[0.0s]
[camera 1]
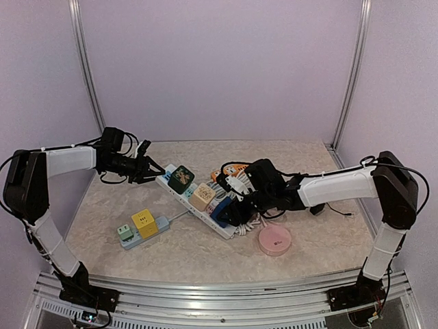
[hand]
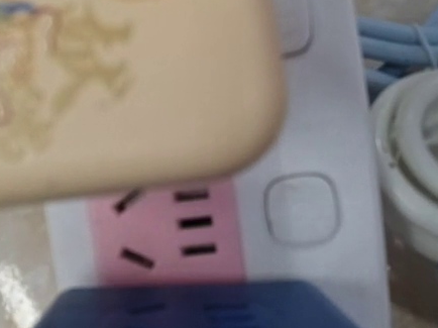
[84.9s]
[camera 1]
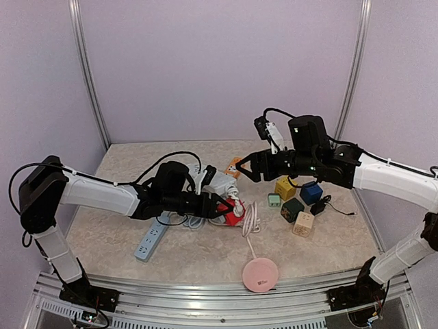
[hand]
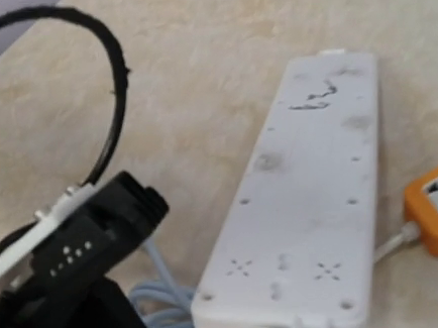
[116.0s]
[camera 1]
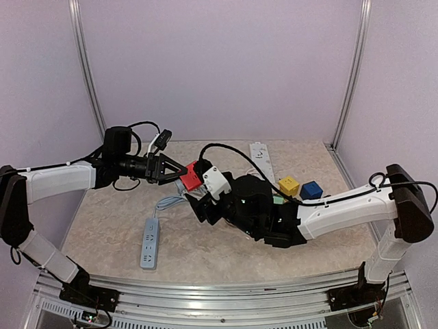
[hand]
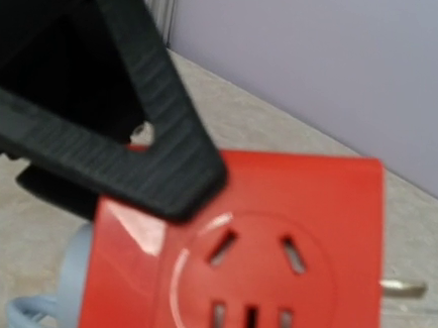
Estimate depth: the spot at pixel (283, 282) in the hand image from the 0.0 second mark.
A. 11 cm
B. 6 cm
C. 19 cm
A
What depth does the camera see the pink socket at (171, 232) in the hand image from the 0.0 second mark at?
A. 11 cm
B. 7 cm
A
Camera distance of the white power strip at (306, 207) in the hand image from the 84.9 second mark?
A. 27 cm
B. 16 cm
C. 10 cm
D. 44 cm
A
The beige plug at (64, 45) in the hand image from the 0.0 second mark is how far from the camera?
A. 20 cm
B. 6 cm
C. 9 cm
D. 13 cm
B
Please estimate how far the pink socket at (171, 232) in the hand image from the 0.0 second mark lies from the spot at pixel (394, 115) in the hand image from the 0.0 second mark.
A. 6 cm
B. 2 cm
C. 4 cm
A
